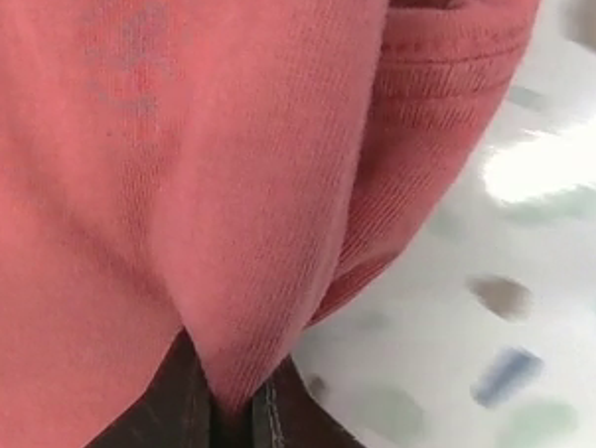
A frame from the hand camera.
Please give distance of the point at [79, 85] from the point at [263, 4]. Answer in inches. 1.8 in
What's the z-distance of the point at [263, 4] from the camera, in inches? 4.5 in
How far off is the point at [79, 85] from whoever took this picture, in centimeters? 14.0 cm
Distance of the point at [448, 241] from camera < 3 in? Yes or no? no
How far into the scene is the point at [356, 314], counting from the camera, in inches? 6.6 in
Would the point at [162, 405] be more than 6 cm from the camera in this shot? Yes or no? yes
